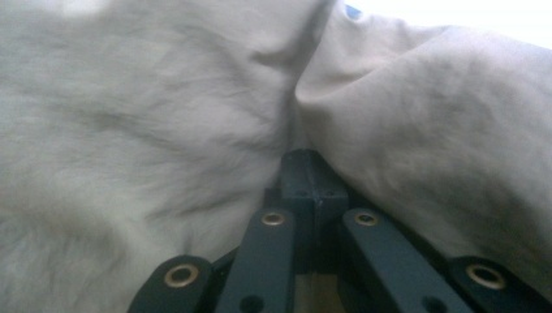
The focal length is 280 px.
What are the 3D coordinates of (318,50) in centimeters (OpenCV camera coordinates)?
(1.7, -4.3, 11.5)

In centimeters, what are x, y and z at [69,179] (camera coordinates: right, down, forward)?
(-7.9, 0.9, 10.7)

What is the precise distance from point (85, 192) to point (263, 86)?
8.5 centimetres

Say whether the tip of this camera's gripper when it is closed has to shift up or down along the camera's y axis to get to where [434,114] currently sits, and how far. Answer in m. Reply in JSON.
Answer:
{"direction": "up", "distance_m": 0.018}

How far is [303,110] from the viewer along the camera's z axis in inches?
4.06

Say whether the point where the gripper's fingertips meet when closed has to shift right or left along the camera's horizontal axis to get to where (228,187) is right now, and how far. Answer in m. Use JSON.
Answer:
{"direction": "left", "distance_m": 0.030}

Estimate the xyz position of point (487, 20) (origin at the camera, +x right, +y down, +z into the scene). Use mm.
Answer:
(145, -94, 192)

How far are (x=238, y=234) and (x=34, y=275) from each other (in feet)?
0.239

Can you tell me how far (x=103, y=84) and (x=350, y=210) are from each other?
11.5 centimetres

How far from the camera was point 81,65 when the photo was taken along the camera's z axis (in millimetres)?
126

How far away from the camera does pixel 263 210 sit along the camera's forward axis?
7.5 centimetres

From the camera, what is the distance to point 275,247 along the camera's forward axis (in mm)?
61

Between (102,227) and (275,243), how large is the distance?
7.7 centimetres

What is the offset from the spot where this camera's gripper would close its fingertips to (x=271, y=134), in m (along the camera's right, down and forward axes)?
(-0.012, -0.017, 0.017)

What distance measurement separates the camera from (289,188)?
85 mm

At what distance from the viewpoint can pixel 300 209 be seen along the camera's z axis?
3.14 inches

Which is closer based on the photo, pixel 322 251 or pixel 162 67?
pixel 322 251

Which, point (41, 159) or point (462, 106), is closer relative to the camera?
point (462, 106)

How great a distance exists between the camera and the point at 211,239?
11.6cm

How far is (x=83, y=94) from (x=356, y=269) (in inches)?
4.92

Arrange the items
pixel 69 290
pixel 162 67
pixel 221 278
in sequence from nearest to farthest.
pixel 221 278
pixel 69 290
pixel 162 67

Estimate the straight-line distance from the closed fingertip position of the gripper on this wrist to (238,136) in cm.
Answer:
3.3

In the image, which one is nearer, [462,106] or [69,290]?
[462,106]

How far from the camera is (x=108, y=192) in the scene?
4.31 inches

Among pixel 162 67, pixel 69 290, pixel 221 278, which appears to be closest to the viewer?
pixel 221 278

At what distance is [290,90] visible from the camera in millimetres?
134

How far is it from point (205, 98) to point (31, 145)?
6.9 cm
